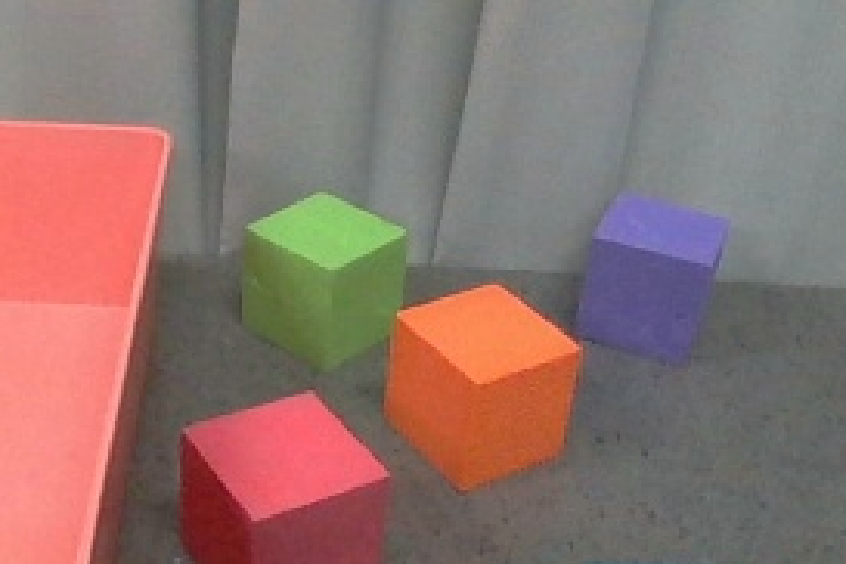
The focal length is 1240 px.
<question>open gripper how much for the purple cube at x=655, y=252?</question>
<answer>Approximately 6.3 cm.</answer>
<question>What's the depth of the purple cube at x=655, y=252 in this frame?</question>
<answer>Roughly 63.6 cm from the viewpoint.</answer>
